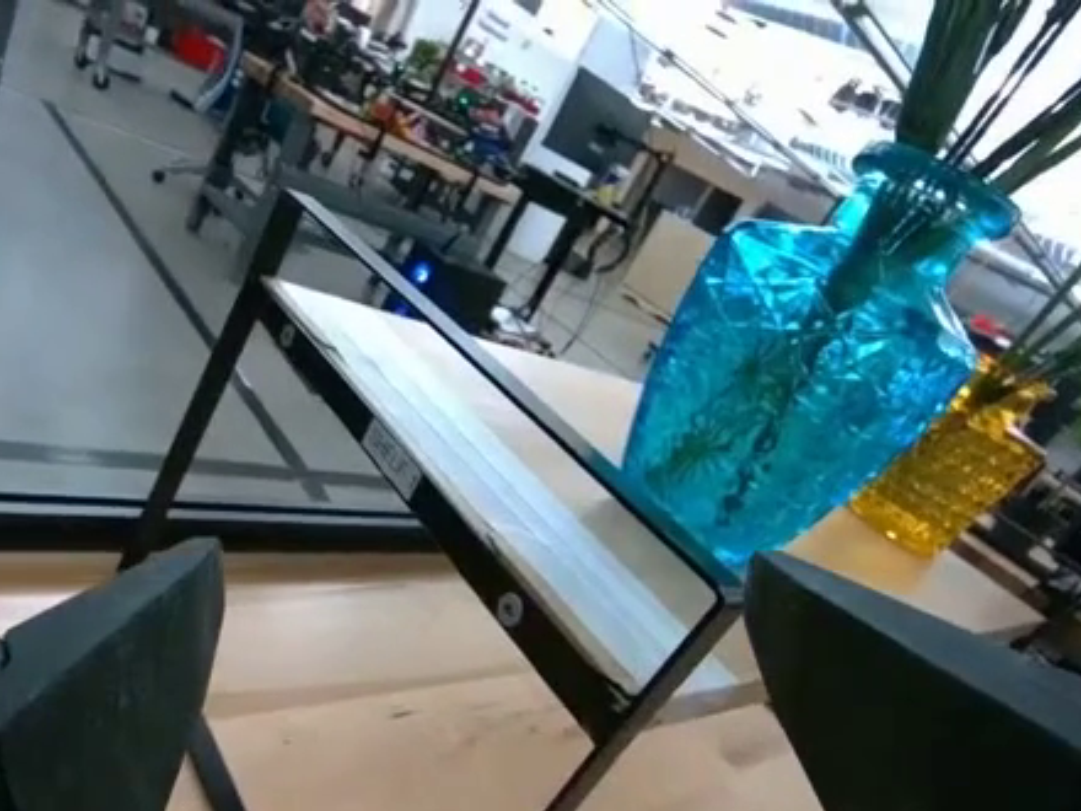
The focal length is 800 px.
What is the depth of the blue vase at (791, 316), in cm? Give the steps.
True size ≈ 8.1 cm
Edge pixels: (712, 246), (922, 431)
Size in the image = √((922 − 712)² + (431 − 246)²) = 280 px
Distance = focal length × true size ÷ size in the image = 800 × 8.1 ÷ 280 = 23.1 cm
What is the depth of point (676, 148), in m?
3.747
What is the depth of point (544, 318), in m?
4.420
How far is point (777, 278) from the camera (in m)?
0.221
